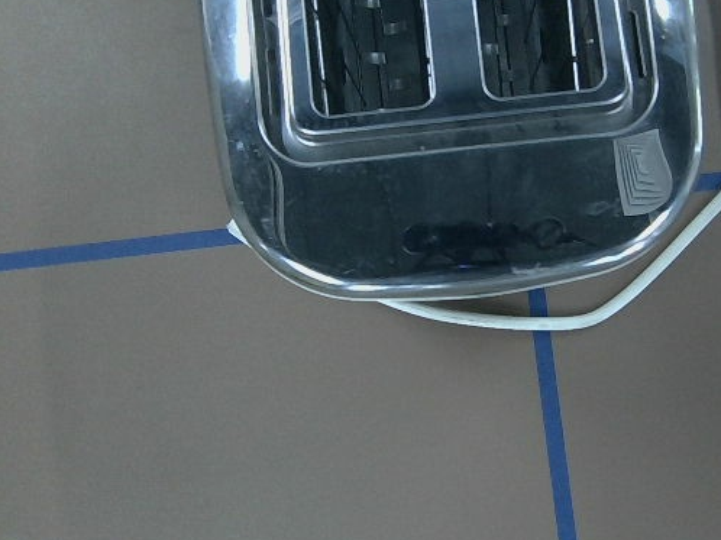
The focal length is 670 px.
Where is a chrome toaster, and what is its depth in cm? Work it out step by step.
Position in the image: (442, 78)
Endpoints: (213, 99), (698, 78)
Apparent size = √((698 − 213)² + (99 − 78)²) = 485 px
Actual size ≈ 15.1 cm
Distance = focal length × actual size ÷ apparent size = 670 × 15.1 ÷ 485 = 20.9 cm
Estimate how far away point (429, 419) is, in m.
0.376
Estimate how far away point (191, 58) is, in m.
0.394
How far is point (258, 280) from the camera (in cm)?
38.3
